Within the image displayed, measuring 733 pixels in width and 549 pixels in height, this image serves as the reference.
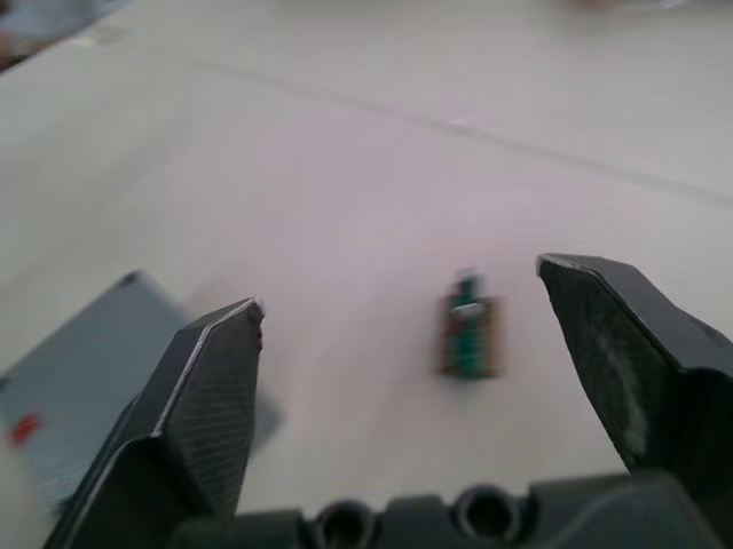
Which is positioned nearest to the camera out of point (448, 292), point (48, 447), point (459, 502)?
point (459, 502)

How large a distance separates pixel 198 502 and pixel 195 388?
0.64 inches

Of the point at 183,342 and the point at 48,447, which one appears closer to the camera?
the point at 183,342

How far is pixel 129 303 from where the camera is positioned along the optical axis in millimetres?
173

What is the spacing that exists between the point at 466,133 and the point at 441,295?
0.136 meters

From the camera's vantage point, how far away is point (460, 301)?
203 mm

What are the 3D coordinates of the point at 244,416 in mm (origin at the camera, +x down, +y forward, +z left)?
(27, 84, 23)

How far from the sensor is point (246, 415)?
0.277ft

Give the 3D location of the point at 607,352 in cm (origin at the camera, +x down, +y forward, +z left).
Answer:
(1.3, 7.3, -3.9)

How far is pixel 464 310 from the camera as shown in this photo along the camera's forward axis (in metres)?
0.199

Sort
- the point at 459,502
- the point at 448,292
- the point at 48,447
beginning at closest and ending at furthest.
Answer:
1. the point at 459,502
2. the point at 48,447
3. the point at 448,292

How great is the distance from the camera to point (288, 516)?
56mm

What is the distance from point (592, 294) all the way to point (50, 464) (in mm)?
158

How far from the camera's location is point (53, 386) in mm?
153

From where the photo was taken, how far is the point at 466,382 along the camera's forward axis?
186mm

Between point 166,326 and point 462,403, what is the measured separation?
11.8 cm

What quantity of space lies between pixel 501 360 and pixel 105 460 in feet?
0.526

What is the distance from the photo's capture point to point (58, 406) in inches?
5.82

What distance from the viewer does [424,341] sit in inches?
8.07

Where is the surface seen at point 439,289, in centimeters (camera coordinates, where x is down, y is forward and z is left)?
(0.9, 22.1, -3.5)

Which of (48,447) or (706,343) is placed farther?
(48,447)

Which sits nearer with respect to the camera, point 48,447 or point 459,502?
point 459,502

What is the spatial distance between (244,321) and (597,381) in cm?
6.8
